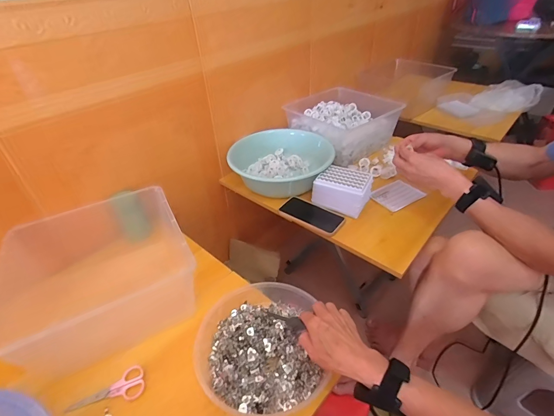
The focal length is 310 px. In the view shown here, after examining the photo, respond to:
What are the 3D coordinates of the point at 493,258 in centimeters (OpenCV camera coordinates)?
(40.9, 9.6, 58.5)

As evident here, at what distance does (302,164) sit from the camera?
962 mm

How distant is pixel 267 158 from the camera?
0.965 metres

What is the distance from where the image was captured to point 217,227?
106.5 cm

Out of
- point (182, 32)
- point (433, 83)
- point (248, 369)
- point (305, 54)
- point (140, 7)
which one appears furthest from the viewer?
point (433, 83)

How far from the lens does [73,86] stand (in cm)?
59.4

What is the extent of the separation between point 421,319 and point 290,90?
31.03 inches

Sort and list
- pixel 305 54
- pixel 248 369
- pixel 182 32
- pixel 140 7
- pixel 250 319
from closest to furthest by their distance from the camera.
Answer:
pixel 248 369 < pixel 250 319 < pixel 140 7 < pixel 182 32 < pixel 305 54

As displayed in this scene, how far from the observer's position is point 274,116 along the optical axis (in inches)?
41.03

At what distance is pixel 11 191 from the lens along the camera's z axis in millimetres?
579

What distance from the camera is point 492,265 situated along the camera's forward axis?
1.922ft

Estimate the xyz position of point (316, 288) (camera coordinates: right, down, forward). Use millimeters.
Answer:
(156, 321, 1238)

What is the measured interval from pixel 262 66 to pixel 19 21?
59.4 cm

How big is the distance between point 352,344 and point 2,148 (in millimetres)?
669

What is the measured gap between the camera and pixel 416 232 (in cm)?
74.9

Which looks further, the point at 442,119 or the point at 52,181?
the point at 442,119

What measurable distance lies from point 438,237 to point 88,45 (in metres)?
0.839

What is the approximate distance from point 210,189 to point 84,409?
625 mm

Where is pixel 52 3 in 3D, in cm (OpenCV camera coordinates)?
(-37.8, -34.4, 52.1)

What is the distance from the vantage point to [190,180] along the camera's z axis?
895mm

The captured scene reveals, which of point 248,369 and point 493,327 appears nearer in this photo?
point 248,369

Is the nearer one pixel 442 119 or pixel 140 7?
pixel 140 7

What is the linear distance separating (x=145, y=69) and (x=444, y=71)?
1.108 meters
